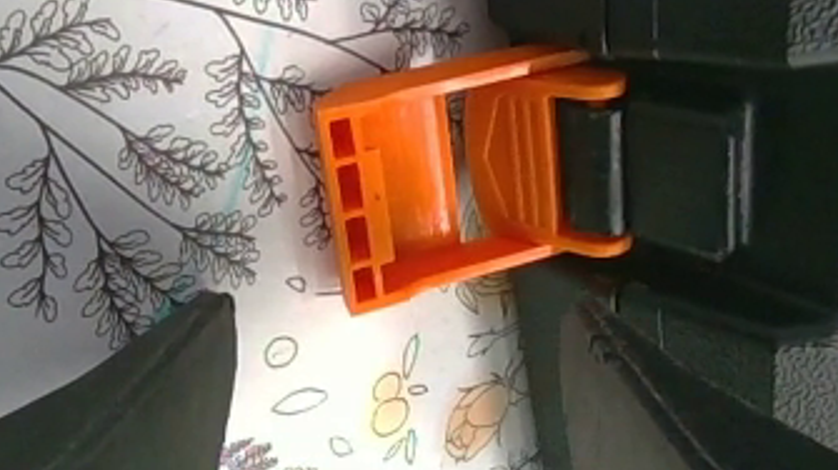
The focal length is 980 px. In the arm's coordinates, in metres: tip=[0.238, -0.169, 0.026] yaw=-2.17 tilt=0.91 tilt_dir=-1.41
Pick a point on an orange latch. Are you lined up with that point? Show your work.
Orange latch: at (378, 126)
Where the gripper would land if lowered straight down: (350, 292)
Error right in the picture ≈ 0.009 m
Error up in the picture ≈ 0.026 m
Picture right, in the arm's axes = (cos(yaw), sin(yaw)) = (cos(-2.17), sin(-2.17)) = (-0.564, -0.826)
Picture up, in the arm's axes = (-sin(yaw), cos(yaw)) = (0.826, -0.564)
Move = error right × picture right + error up × picture up = 0.009 × (-0.564, -0.826) + 0.026 × (0.826, -0.564) = (0.016, -0.022) m
Goal = tip + move = (0.238, -0.169) + (0.016, -0.022) = (0.254, -0.191) m
Distance to move = √(0.016² + (-0.022)²) = 0.027 m
Lined up (within 0.02 m)? 0.027 ≥ 0.02, so no
